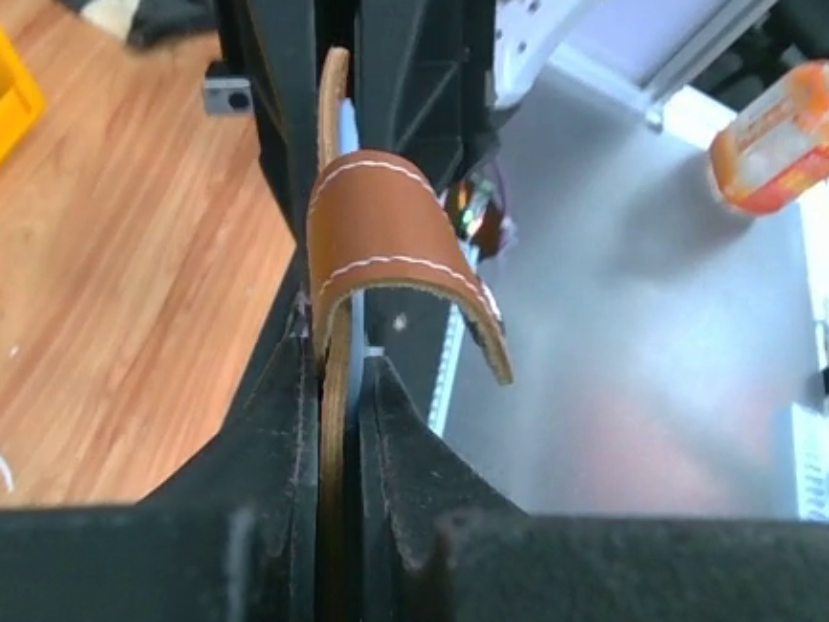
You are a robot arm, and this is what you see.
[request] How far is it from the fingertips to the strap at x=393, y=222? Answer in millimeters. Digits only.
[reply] 49
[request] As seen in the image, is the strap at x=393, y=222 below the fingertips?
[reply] No.
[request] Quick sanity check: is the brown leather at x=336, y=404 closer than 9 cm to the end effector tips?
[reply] Yes.
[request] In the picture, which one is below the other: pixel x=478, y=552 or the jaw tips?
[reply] Pixel x=478, y=552.
